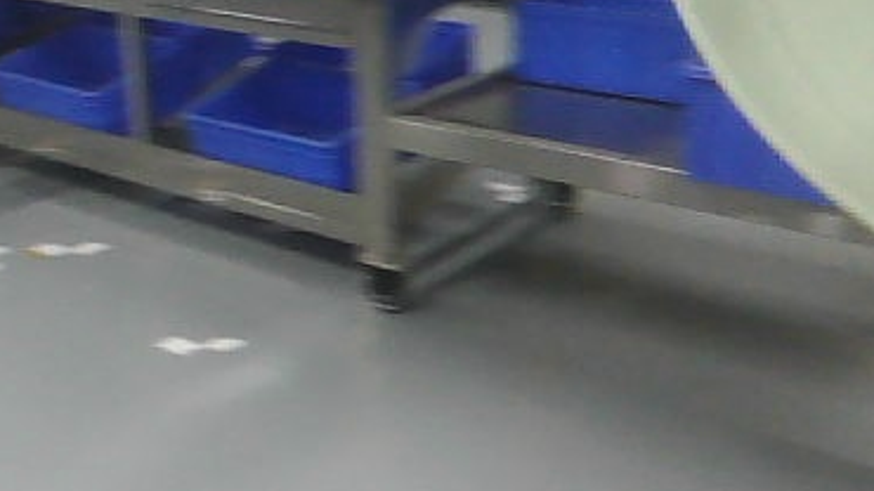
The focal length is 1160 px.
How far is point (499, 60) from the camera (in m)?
2.388
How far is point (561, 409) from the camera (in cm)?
188.9
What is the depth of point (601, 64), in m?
2.258
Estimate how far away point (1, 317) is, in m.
2.233
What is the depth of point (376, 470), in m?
1.764
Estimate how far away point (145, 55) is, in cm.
292.8
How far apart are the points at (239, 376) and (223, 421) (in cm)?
16.7
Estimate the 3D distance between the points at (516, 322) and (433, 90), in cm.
49.3
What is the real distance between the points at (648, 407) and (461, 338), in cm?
39.0
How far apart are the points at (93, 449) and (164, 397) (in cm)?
20.1
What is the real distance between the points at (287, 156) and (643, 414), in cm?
88.9
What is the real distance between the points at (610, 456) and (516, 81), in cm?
87.7
